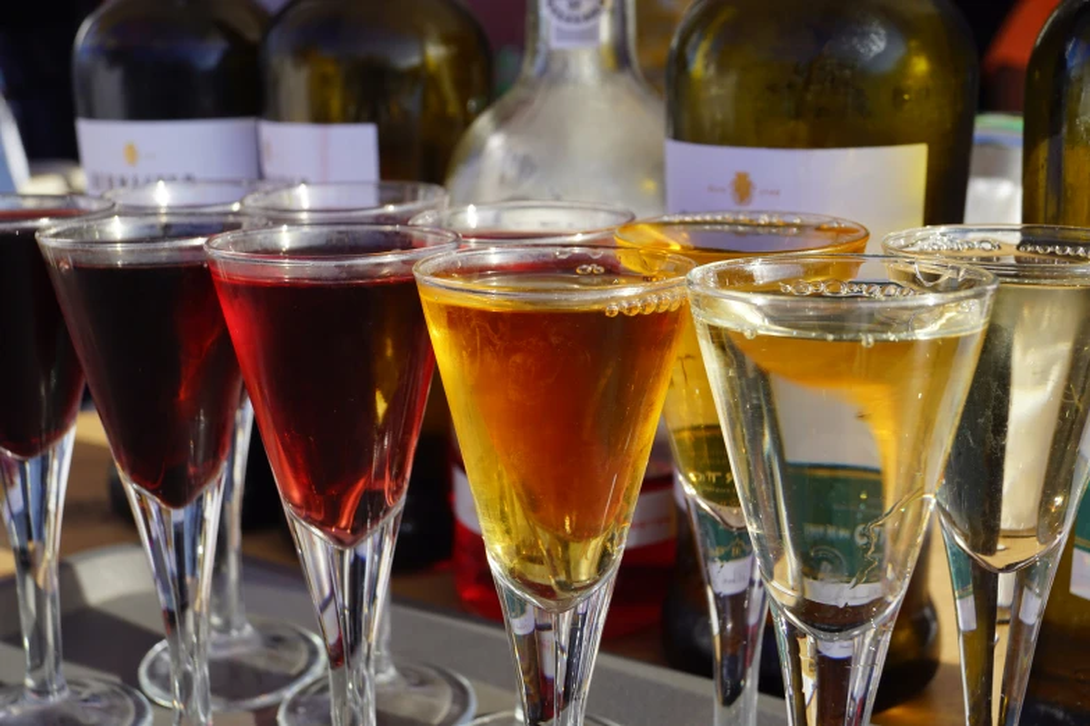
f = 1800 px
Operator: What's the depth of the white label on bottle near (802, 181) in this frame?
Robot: ~44.1 cm
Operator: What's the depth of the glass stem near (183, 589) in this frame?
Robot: ~44.6 cm
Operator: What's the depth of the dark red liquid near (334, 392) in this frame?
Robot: ~39.0 cm
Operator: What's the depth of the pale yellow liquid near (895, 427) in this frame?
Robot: ~33.7 cm
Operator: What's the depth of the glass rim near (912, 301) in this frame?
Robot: ~32.7 cm
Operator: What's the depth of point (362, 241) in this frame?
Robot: ~41.4 cm
